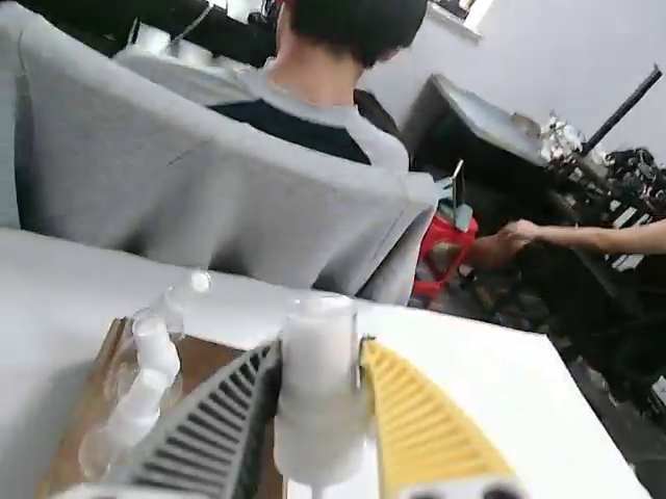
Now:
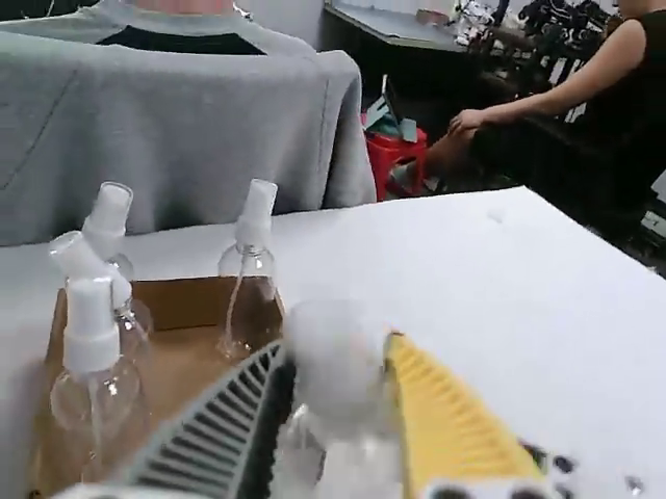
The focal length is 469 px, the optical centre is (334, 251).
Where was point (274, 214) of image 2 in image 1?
[314, 288]
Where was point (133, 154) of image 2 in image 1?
[220, 211]
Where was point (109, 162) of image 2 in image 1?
[197, 213]
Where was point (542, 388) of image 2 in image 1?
out of view
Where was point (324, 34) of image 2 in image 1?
[420, 99]
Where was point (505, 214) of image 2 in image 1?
[519, 366]
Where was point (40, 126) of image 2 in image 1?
[156, 168]
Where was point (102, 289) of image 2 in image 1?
[167, 389]
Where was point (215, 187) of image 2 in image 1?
[275, 255]
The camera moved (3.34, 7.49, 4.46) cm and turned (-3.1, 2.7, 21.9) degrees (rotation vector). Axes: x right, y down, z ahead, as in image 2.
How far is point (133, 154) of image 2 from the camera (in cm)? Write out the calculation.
Match in image 1: (220, 211)
Lens distortion: small
With the camera's turn undone = (220, 211) rotated by (3.1, -2.7, -21.9) degrees = (185, 236)
Shift in y = 236 - 154 = 82 px
Pixels from centre = 236 - 251 = -15 px
Depth = (focal length * move down - pixels from centre * move ahead) / shift = (469 * 7.49 - (-15) * 4.46) / 82 = (3512.81 - (-66.9)) / 82 = 3579.71 / 82 = 43.7 cm
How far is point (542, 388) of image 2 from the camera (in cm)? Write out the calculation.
Match in image 1: out of view, so can't triangulate
Estimated depth ≈ 39.7 cm
